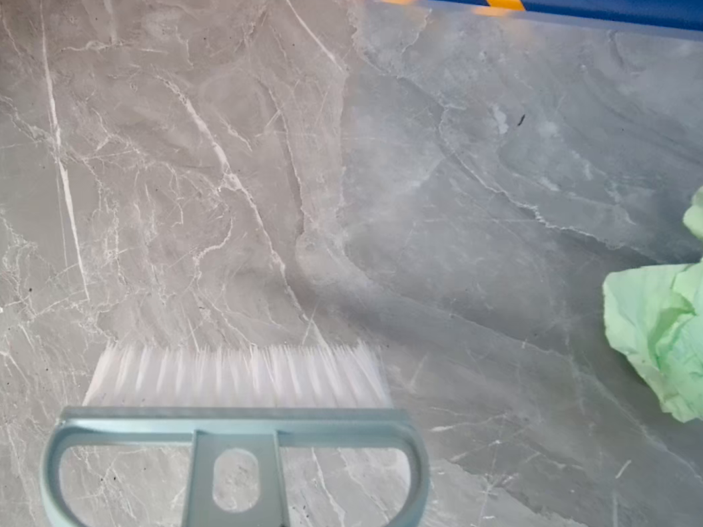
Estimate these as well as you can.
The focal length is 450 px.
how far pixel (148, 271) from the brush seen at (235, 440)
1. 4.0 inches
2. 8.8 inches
2.
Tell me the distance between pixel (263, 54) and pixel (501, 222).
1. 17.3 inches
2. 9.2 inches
2.
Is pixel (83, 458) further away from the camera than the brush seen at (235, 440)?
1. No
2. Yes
2.
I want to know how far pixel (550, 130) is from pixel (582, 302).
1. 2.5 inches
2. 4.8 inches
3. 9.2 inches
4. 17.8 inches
2.
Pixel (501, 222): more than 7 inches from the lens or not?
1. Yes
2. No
1.
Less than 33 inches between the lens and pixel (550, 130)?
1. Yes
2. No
1.
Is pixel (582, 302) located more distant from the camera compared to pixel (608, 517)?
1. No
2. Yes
2.
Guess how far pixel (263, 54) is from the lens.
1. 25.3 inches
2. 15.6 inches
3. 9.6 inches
2.
